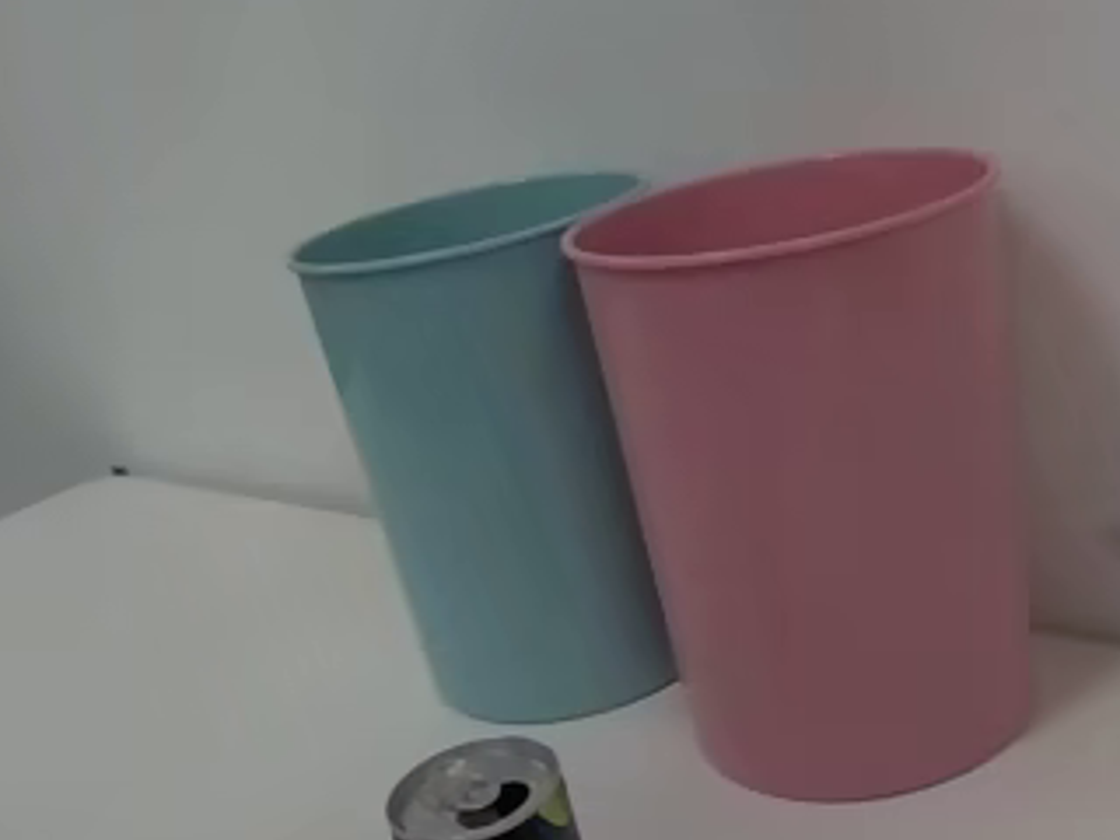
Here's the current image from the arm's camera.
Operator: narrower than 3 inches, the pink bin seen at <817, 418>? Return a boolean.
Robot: False
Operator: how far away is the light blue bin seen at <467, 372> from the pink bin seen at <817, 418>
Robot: 166 millimetres
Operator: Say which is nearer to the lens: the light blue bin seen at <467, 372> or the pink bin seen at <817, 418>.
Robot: The pink bin
